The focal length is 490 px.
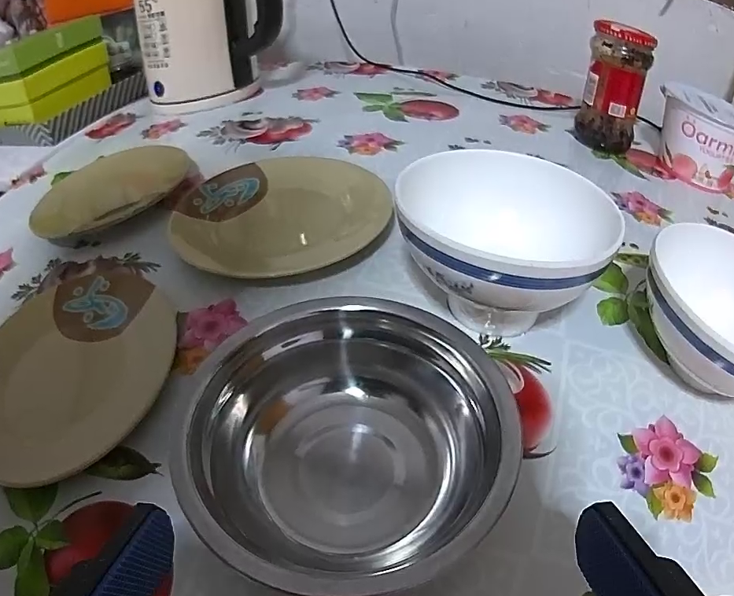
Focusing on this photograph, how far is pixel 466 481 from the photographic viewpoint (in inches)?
6.78

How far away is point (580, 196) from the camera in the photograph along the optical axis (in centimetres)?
24.1

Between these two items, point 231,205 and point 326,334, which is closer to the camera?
point 326,334

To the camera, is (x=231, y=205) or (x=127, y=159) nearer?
(x=231, y=205)

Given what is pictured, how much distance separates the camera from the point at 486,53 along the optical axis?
0.669 m

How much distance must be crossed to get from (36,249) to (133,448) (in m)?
0.241

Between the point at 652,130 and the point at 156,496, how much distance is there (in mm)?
646

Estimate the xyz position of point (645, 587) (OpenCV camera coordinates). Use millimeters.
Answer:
(50, 49, 63)

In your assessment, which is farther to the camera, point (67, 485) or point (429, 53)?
point (429, 53)

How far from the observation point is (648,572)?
0.065 m

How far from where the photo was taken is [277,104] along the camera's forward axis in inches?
20.76

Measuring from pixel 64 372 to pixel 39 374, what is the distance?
19 mm

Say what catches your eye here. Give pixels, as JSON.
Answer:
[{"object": "desk", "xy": [657, 535]}]

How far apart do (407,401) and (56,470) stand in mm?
166

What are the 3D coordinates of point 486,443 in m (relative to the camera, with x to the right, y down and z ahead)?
(0.045, 0.054, 0.171)

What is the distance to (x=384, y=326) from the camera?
208mm

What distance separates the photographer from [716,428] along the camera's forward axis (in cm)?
20.1

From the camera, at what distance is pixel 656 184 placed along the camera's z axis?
0.402 metres
